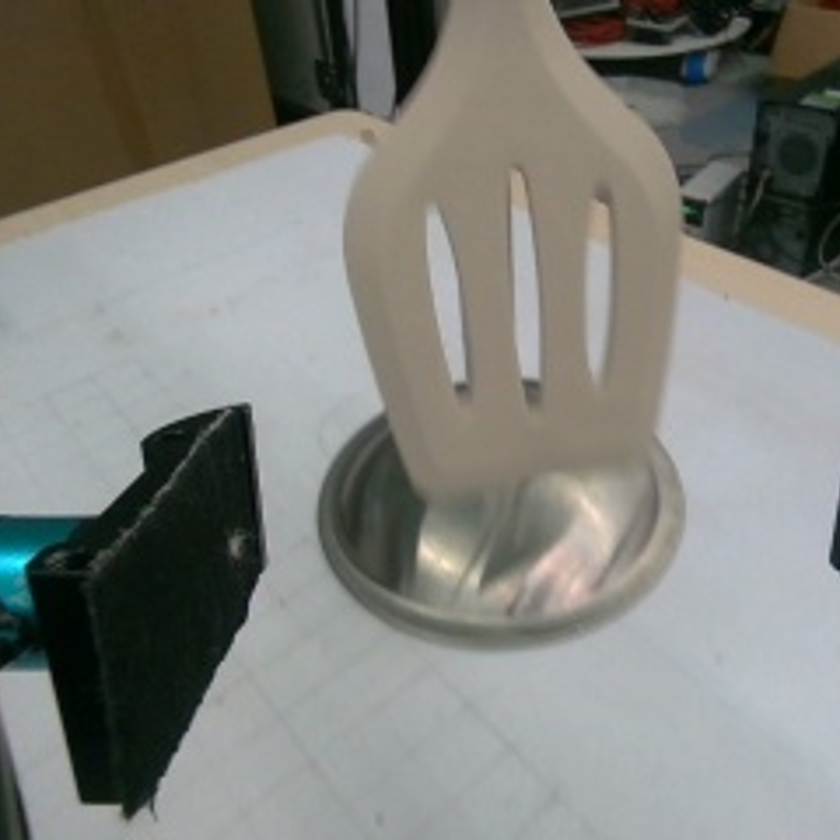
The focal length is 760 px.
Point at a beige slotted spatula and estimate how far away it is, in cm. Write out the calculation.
Pixel: (512, 113)
Edge pixels: (348, 248), (677, 248)
Size in the image = 677 - 348 = 329 px
True size: about 6.8 cm
Depth = focal length * true size / size in the image = 760 * 6.8 / 329 = 15.7 cm
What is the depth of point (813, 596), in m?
0.262
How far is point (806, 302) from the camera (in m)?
0.424
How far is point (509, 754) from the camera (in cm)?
22.7
